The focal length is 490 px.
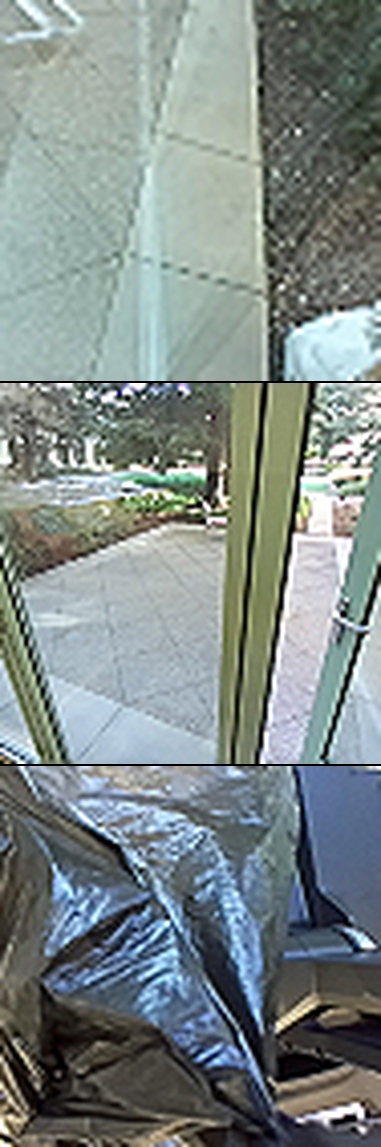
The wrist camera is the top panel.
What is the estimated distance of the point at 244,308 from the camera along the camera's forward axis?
1466 millimetres

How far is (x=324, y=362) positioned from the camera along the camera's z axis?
1.305 meters

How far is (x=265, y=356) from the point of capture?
1400mm

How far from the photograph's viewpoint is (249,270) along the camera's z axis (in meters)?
1.558

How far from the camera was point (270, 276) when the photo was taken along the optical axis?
1.575 meters

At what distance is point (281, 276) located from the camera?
158.1 centimetres

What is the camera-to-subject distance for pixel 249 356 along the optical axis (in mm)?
1372

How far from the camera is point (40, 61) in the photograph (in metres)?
0.378
